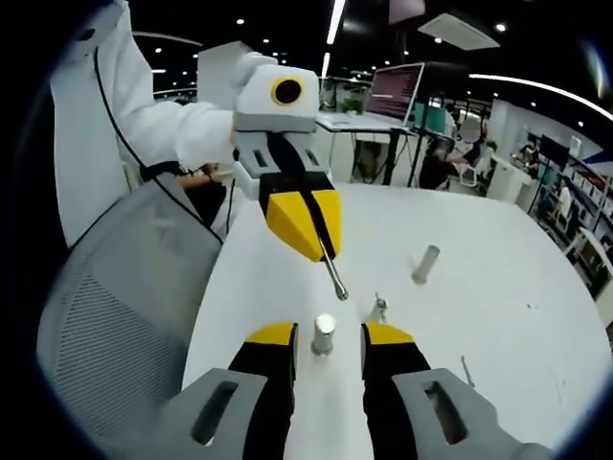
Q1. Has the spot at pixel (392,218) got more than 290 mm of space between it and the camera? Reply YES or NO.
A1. YES

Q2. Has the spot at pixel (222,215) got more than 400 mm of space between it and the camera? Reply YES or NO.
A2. YES

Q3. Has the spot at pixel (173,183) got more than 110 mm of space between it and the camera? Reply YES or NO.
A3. YES

